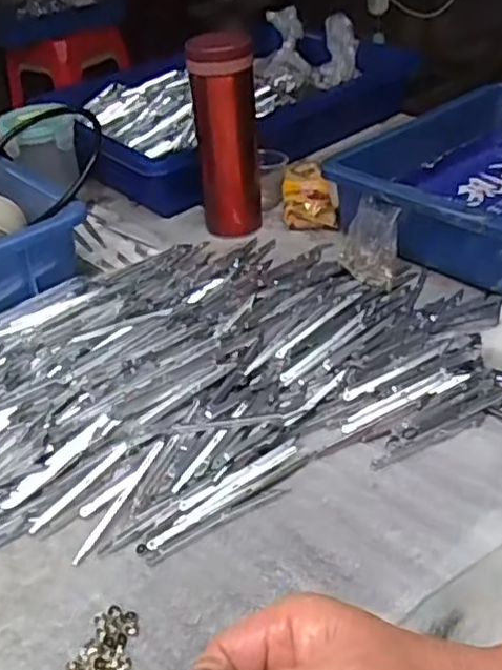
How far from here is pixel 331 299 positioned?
21.68 inches

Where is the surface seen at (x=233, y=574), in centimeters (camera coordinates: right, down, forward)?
(-1.0, 13.2, 39.0)

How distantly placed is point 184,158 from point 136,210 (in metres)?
0.090

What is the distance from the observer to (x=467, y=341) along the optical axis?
0.522 meters

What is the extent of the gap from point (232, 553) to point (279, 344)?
16.1 centimetres

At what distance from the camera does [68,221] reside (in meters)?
0.597

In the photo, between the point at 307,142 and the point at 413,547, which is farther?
the point at 307,142

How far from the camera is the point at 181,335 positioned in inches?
20.11

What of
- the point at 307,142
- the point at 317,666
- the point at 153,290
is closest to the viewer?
the point at 317,666

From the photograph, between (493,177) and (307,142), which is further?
(307,142)

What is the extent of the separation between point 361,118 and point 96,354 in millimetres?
515

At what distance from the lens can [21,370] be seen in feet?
1.668

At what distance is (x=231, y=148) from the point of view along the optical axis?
666 mm

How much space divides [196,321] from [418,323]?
16.7cm

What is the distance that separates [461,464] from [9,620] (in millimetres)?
276

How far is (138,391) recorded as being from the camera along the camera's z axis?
0.467 meters

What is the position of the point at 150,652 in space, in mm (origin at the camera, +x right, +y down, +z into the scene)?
(-51, 162, 360)

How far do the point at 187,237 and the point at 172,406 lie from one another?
0.974 feet

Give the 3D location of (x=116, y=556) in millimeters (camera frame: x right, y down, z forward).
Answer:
(-78, 128, 406)

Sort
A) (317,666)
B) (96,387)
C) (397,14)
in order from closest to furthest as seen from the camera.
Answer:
(317,666) → (96,387) → (397,14)

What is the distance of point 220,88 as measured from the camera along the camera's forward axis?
2.032 feet

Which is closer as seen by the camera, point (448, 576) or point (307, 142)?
point (448, 576)

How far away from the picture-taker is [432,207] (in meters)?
0.565
